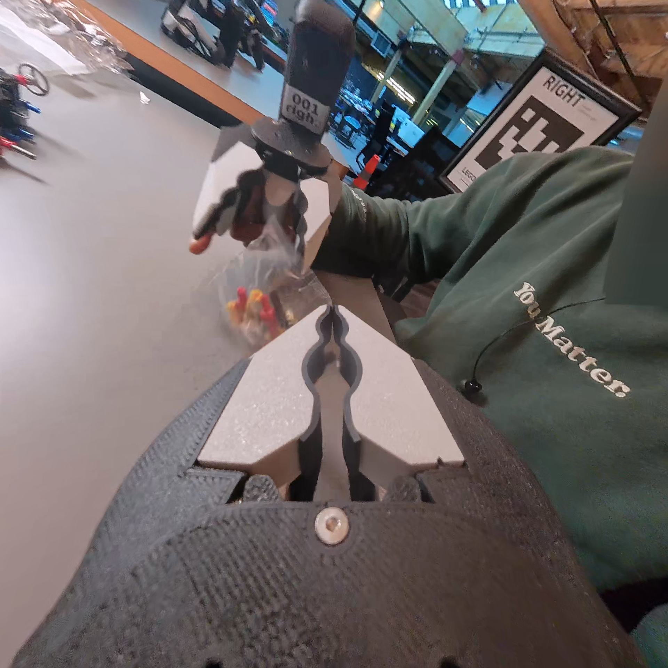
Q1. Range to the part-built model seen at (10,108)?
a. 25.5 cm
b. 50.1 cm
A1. a

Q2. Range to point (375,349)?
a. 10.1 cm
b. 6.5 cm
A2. a

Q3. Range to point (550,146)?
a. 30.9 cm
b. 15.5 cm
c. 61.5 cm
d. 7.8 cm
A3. c

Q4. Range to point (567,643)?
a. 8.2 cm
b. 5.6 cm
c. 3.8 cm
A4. c

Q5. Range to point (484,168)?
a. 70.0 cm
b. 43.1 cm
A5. a

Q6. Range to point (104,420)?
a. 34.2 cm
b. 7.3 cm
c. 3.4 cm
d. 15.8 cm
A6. d

